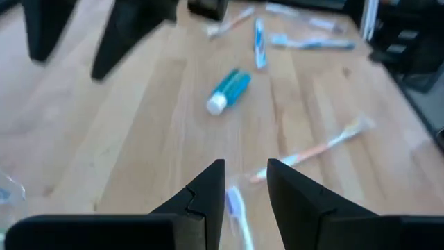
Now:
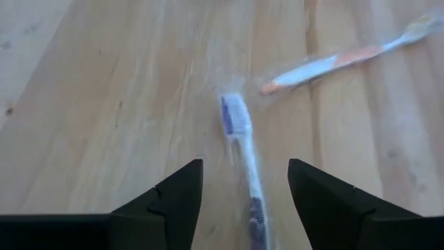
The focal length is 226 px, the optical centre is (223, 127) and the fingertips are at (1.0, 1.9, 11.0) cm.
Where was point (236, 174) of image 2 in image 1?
[237, 242]
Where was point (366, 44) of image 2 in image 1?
[318, 143]
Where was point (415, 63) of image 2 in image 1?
[355, 152]
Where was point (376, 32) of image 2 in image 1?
[324, 133]
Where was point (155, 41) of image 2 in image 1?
[180, 154]
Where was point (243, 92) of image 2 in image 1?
[238, 184]
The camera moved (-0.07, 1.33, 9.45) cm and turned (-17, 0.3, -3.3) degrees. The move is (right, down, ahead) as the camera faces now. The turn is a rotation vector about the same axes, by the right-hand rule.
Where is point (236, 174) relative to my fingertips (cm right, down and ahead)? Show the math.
Match in image 1: (237, 242)
Lens distortion: small
Corrected for the turn = (237, 242) rotated by (17, -0.3, 3.3) degrees = (230, 167)
Parallax in y = 167 - 174 = -7 px, too small to triangulate
Depth by eye ≈ 13.8 cm
Right of the camera = (x - centre x) · depth / focal length = (236 - 223) · 13.8 / 226 = 0.8 cm
Down from the camera = (y - centre y) · depth / focal length = (174 - 127) · 13.8 / 226 = 2.9 cm
From the fingertips = (right, down, depth) - fingertips = (0.8, 2.9, 13.8) - (1.0, 1.9, 11.0) = (-0.2, 1.0, 2.8) cm
Between the fingers? no
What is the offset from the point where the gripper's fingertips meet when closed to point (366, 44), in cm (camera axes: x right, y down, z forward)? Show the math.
Match in image 1: (318, 143)
Lens distortion: small
Corrected for the turn = (318, 143) rotated by (17, -0.3, 3.3) degrees = (319, 81)
Parallax in x = 319 - 366 = -47 px
Pixels from centre = 319 - 223 = 96 px
Depth = (focal length · move right - pixels from centre · move ahead) / parallax = (226 · (-0.07) - 96 · 9.45) / (-47) = (-15.82 - 907.2) / (-47) = -923.02 / (-47) = 19.6 cm
Right of the camera ≈ 12.6 cm
Down from the camera ≈ -7.3 cm
From the fingertips = (right, down, depth) - fingertips = (12.6, -7.3, 19.6) - (1.0, 1.9, 11.0) = (11.6, -9.2, 8.6) cm
Between the fingers? no
